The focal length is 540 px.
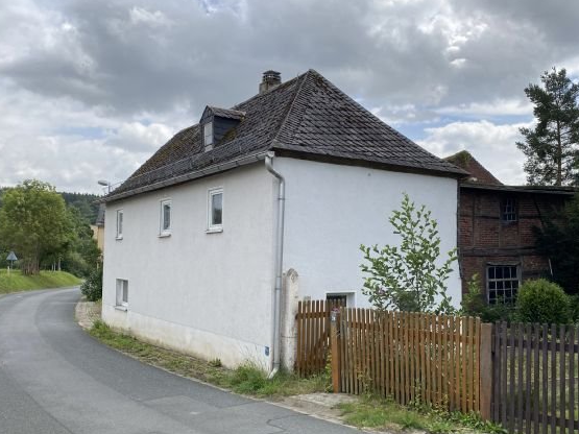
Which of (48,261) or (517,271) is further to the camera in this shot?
(48,261)

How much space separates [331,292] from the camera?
37.4 ft

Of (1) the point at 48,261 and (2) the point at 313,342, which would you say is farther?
(1) the point at 48,261

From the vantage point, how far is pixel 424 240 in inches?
353

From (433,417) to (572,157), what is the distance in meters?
27.6

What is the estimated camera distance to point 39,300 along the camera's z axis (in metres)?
36.1

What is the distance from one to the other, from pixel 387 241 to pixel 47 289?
50.1 m

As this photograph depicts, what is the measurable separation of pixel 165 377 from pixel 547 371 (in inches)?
306

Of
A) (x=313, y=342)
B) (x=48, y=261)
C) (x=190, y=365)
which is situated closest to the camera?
(x=313, y=342)

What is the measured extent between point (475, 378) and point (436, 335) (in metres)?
0.80

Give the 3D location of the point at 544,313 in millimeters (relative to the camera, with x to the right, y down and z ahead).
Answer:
(6979, 2644, 14537)

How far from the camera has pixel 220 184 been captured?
12843 mm

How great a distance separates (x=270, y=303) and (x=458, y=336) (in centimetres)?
421

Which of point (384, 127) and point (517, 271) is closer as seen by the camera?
point (384, 127)

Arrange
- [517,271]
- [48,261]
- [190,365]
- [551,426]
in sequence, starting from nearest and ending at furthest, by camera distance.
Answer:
[551,426], [190,365], [517,271], [48,261]

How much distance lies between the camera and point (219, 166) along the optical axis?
1207 cm

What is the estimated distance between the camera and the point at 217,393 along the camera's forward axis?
32.0 feet

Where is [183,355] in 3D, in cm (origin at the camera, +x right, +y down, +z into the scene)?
(-273, 356, 1405)

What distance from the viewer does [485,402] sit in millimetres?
6989

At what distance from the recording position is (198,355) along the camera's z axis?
1345 centimetres

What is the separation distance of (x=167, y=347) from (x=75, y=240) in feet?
228

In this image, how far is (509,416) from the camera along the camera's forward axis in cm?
676

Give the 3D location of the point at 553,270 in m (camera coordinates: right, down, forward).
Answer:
(9.05, 1.84, 18.19)
